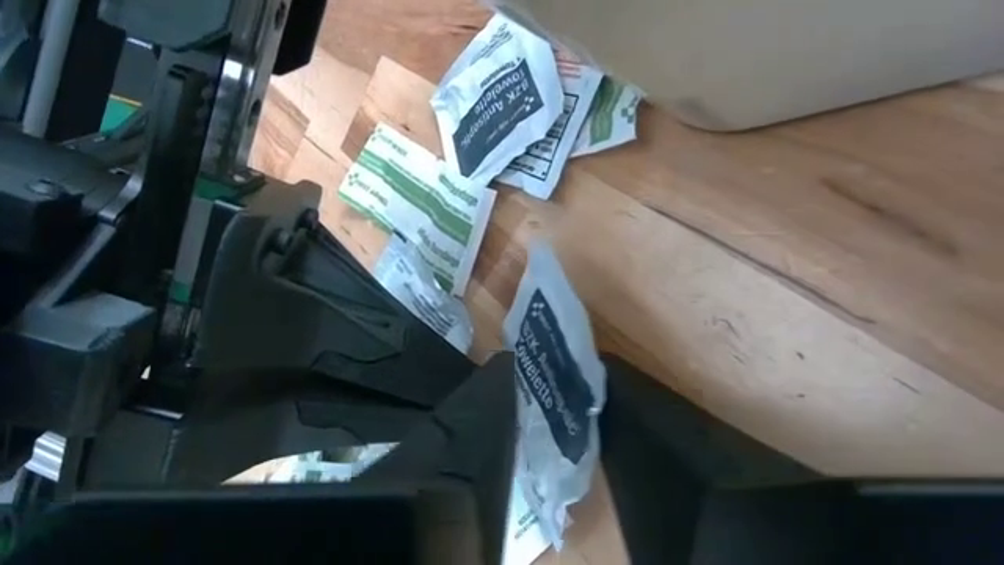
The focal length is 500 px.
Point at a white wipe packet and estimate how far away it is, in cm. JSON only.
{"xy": [549, 335], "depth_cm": 11.9}
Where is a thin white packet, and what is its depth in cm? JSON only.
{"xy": [607, 131], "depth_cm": 12.6}
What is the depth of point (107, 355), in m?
0.09
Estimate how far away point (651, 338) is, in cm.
11.5
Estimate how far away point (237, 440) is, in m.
0.12
